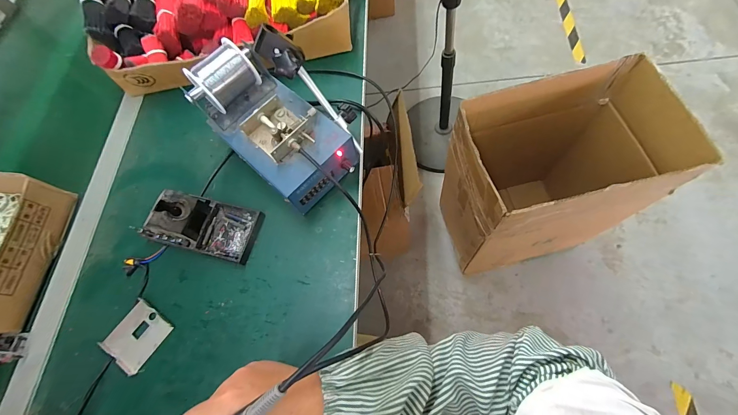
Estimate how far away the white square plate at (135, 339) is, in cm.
39.9
